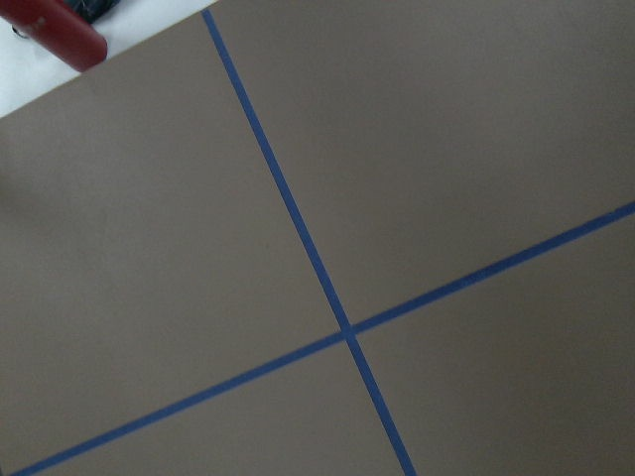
The image puts pixel <607, 106> at a depth of 0.432 metres.
The image puts pixel <566, 271> at a depth of 0.419 metres.
The image puts pixel <347, 438> at a depth of 0.432 metres.
The image puts pixel <598, 370> at a depth of 0.404 metres.
The image puts pixel <580, 308> at a depth of 0.413 metres.
The image puts pixel <260, 155> at a depth of 0.484 metres.
Pixel <136, 339> appears at a camera distance of 0.480 metres.
The distance of pixel <260, 155> from pixel <347, 438> is about 0.294 metres.
